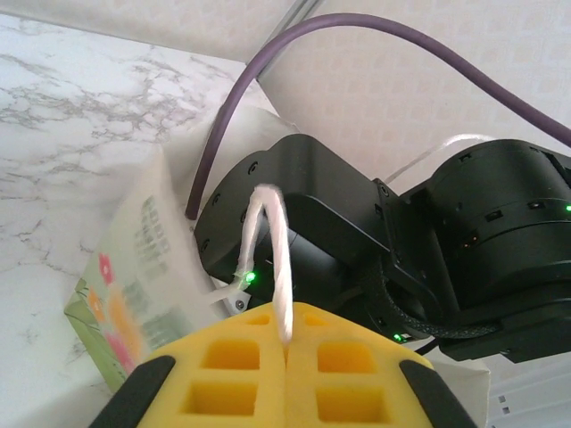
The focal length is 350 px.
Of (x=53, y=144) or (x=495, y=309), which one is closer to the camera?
(x=495, y=309)

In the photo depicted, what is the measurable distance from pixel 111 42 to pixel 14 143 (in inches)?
10.78

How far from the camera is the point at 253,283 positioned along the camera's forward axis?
138 mm

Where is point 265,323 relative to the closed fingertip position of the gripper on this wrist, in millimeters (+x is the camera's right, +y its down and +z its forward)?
(-5, -4, -15)

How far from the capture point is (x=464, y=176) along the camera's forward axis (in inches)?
5.98

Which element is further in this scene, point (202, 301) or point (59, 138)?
point (59, 138)

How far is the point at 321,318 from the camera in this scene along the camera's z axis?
8.1 cm

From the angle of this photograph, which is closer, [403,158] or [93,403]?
[93,403]

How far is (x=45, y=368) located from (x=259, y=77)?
0.787m

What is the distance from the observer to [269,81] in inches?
34.96

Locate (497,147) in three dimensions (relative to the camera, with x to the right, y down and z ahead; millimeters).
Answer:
(94, -29, 153)

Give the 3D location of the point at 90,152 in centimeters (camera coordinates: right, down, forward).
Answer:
(-24.1, -7.5, 43.2)

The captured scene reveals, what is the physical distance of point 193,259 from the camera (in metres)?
0.160

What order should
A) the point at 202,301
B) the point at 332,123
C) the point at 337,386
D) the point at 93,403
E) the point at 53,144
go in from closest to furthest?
the point at 337,386 → the point at 202,301 → the point at 93,403 → the point at 53,144 → the point at 332,123

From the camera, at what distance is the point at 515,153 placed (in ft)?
0.487

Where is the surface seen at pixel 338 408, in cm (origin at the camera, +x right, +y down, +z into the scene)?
(0.9, 3.4, 6.0)

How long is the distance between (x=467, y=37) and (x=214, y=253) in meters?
0.682

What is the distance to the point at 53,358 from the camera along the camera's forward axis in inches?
11.85

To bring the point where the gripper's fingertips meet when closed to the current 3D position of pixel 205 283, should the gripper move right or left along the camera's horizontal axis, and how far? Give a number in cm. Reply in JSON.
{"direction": "left", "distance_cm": 3.7}

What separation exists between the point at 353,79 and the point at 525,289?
0.715m

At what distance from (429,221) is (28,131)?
0.437 metres

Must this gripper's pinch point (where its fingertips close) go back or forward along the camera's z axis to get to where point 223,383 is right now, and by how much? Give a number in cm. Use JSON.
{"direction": "back", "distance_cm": 3.7}

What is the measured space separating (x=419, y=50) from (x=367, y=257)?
26.33 inches

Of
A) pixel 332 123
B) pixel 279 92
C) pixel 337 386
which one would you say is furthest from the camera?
pixel 279 92

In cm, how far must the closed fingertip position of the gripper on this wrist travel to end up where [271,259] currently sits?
4.0

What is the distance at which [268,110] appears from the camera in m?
0.790

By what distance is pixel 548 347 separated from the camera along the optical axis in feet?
0.411
